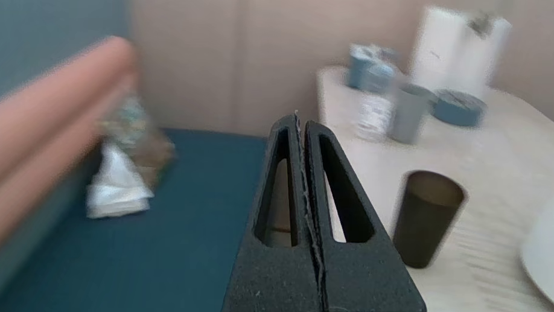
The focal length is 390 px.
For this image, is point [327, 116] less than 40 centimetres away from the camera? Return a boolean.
false
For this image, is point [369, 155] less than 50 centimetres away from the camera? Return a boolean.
false
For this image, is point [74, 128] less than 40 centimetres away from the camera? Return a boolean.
false
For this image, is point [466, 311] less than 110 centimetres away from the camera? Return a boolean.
true
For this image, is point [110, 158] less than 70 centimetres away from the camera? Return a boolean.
false
